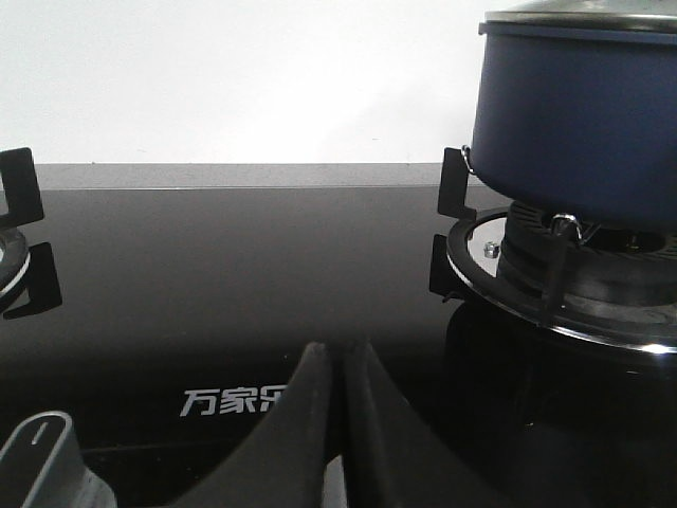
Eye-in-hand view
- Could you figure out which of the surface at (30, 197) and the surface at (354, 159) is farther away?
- the surface at (354, 159)
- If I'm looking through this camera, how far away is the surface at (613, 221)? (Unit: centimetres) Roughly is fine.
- ~24cm
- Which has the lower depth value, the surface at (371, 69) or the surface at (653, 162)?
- the surface at (653, 162)
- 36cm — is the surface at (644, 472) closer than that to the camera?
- yes
